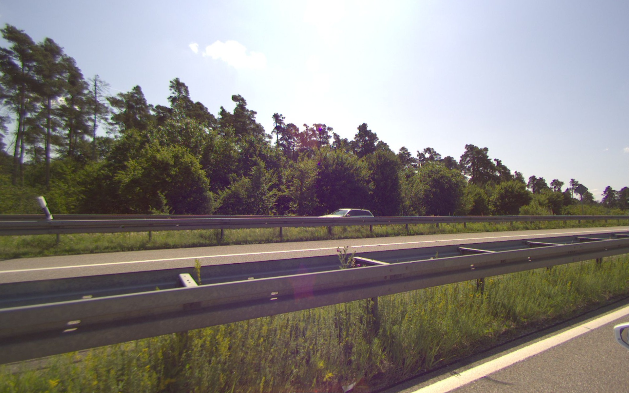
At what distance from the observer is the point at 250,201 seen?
28612 mm

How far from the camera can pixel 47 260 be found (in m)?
6.46

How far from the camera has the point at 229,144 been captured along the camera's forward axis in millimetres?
32351

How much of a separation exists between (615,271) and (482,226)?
10369 mm

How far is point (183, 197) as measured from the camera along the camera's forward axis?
953 inches

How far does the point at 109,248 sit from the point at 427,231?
446 inches

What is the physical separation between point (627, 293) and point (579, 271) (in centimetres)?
84

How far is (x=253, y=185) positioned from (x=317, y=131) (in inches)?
1378

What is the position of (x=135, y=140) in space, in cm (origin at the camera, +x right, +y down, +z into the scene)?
(-1827, -564, 3252)

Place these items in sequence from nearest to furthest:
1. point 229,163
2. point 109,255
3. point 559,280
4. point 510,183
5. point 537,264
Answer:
point 537,264, point 559,280, point 109,255, point 229,163, point 510,183

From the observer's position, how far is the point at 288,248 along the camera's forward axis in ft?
28.4

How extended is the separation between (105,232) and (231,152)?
2344cm

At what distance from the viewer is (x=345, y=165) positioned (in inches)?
1272

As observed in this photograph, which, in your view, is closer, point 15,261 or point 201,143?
point 15,261

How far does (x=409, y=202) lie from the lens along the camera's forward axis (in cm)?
4135

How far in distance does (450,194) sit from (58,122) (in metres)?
52.8

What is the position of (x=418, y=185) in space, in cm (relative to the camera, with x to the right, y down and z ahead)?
(1354, -166, 4287)

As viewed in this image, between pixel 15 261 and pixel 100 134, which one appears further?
pixel 100 134

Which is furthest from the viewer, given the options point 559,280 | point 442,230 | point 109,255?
point 442,230

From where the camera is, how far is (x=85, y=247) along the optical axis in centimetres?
768

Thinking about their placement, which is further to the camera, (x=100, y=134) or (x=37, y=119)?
(x=100, y=134)

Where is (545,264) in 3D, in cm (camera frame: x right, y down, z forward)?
(380, 105, 535)

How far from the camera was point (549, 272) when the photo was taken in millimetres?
5364
